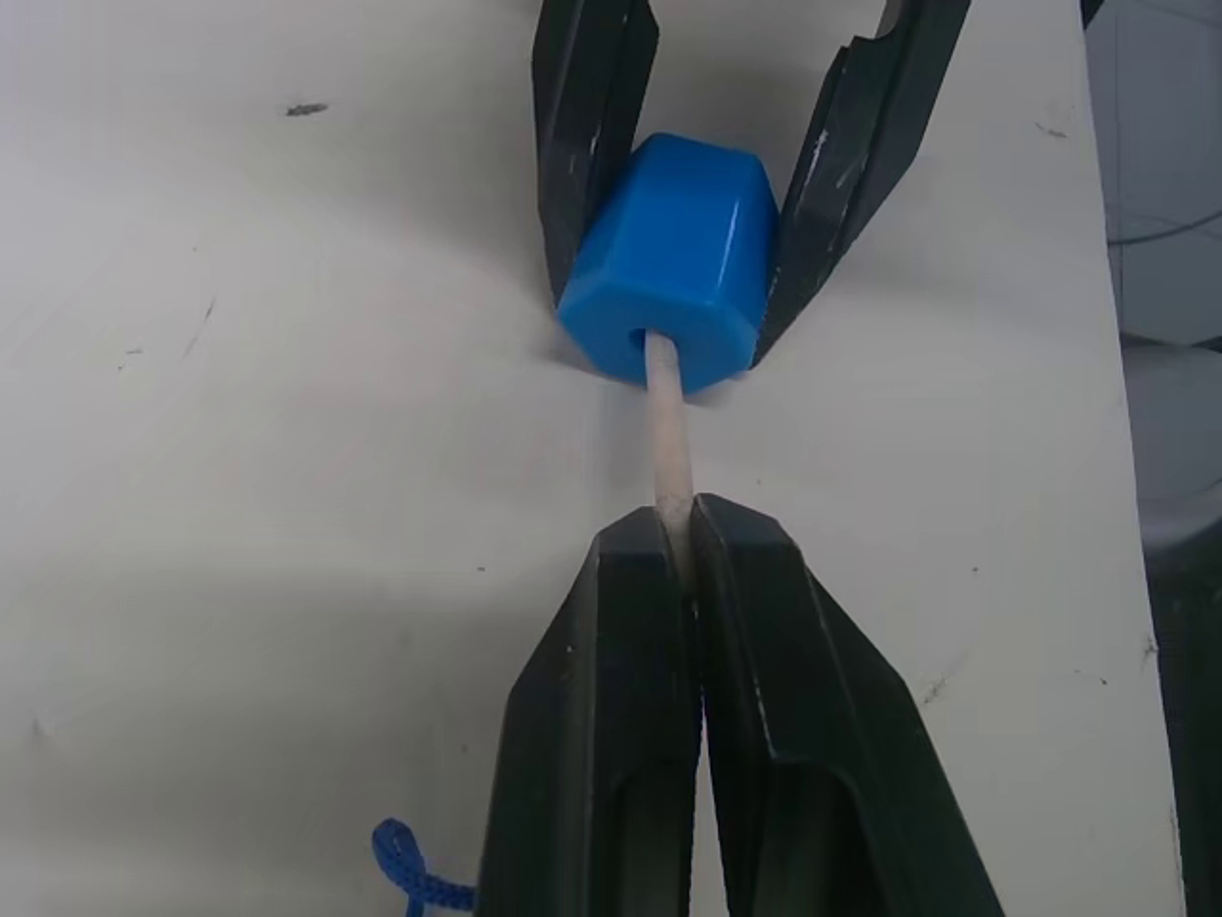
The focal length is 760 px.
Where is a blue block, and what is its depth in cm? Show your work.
Position in the image: (673, 258)
Edge pixels: (585, 239), (765, 288)
Size in pixels = sqrt((765 - 585)**2 + (288 - 239)**2) = 187 px
Actual size ~ 2.9 cm
Distance from the camera = focal length * actual size / size in pixels = 760 * 2.9 / 187 = 11.8 cm
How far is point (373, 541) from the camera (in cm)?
11.6
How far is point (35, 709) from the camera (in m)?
0.105
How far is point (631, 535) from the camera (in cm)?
8.2
